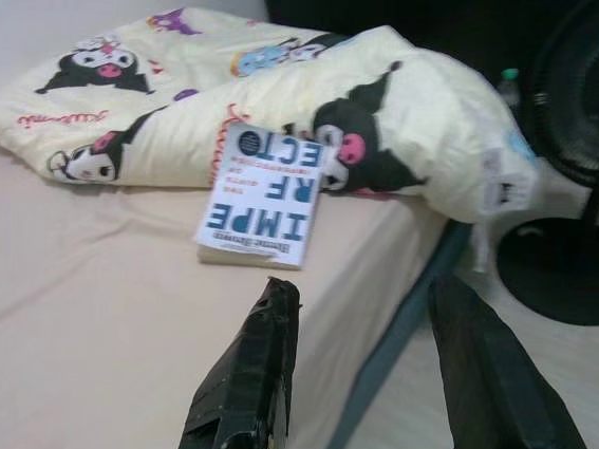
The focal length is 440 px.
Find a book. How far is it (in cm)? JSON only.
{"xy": [257, 221], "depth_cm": 58.1}
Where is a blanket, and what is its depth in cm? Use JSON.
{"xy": [137, 105], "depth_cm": 82.9}
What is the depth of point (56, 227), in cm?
67.8
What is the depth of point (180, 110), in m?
0.660
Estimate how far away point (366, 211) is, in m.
0.614
